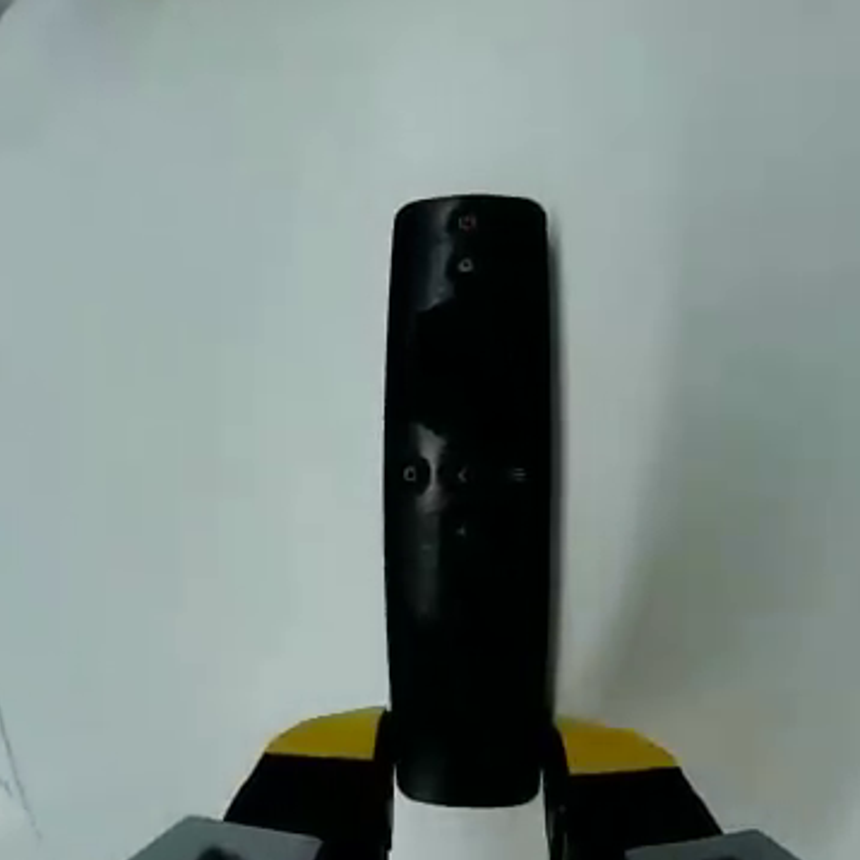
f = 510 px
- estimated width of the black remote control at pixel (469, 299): 37mm
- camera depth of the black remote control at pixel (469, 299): 109mm
